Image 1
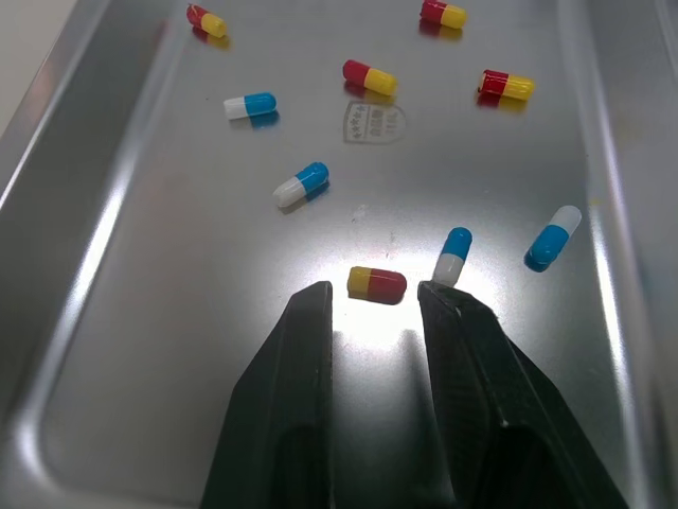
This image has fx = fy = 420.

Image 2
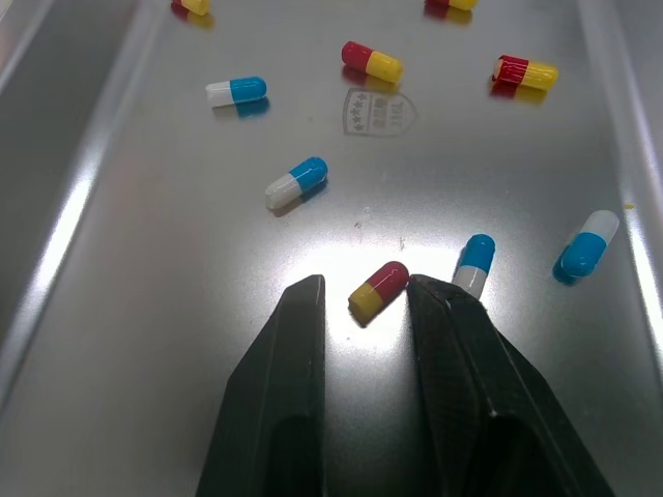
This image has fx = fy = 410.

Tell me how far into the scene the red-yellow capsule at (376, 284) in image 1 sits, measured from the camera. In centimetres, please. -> around 12 centimeters
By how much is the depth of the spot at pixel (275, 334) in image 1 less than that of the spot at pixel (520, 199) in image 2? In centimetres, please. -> 4 centimeters
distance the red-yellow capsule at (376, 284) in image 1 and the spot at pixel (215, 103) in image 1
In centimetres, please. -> around 9 centimeters
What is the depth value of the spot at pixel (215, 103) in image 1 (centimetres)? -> around 16 centimeters
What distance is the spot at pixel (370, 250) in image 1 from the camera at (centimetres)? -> around 13 centimeters
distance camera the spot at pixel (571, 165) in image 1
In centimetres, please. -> around 13 centimeters
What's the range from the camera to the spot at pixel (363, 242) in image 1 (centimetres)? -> around 13 centimeters
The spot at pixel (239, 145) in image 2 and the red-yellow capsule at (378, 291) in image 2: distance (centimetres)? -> around 6 centimeters
